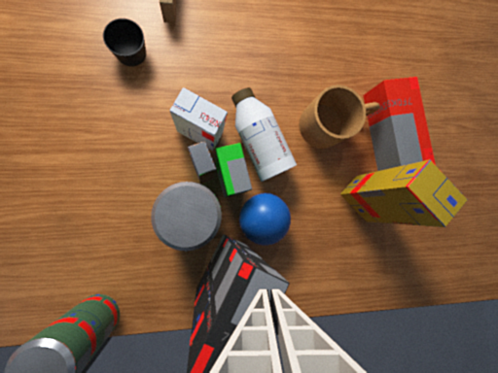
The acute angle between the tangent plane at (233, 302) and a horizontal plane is 0°.
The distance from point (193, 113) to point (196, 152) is 4.9 cm.
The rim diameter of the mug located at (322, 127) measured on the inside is 6.3 cm.
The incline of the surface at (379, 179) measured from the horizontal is 90°.
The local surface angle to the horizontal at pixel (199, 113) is 0°.
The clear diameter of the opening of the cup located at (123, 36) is 4.8 cm.
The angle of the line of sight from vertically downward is 10°.
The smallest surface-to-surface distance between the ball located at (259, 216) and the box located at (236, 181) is 0.9 cm.
